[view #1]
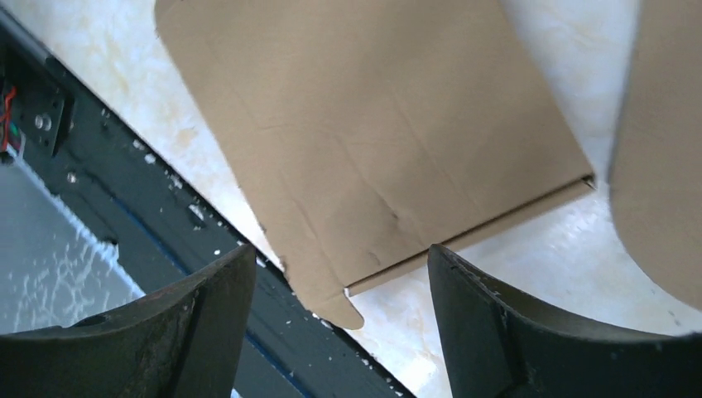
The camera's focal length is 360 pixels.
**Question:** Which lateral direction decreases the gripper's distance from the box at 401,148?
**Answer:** right

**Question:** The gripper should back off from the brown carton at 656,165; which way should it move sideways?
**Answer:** left

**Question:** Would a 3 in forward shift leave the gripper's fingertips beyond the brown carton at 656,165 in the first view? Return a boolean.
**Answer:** true

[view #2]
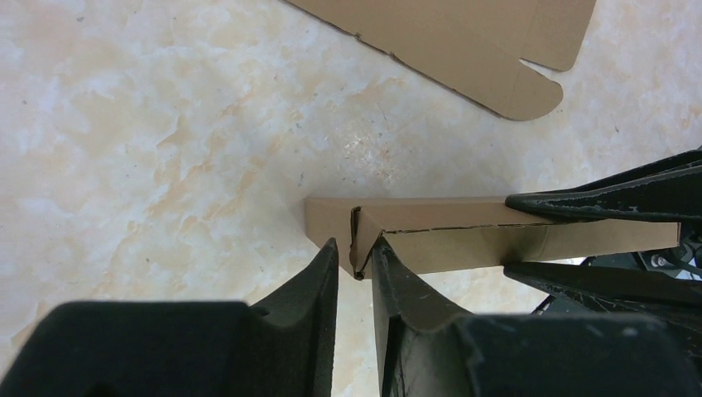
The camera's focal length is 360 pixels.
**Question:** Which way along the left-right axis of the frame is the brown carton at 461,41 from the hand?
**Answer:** right

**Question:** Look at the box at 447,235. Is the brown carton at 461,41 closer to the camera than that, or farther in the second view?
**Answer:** farther

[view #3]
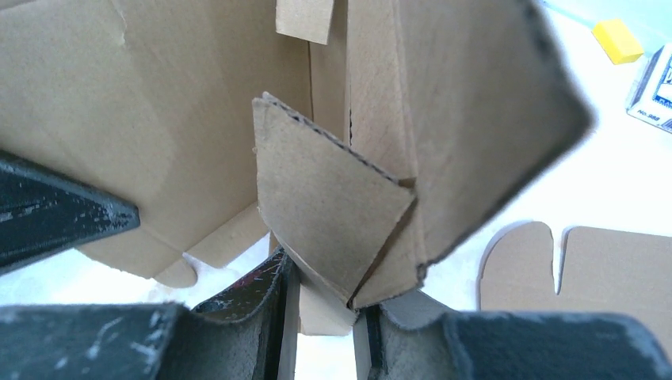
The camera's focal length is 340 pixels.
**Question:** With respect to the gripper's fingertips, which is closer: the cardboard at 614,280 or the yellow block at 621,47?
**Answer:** the cardboard

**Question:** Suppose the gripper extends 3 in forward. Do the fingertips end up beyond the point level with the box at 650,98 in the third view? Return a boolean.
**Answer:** false

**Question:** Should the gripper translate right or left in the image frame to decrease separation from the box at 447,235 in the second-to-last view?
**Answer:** right

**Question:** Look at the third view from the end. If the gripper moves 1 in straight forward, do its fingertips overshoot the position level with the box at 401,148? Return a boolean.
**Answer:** false

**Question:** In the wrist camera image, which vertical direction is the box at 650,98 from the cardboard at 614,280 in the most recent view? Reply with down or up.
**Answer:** up

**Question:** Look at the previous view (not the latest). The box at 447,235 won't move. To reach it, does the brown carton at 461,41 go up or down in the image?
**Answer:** down

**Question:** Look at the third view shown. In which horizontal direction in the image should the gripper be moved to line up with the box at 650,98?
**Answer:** right

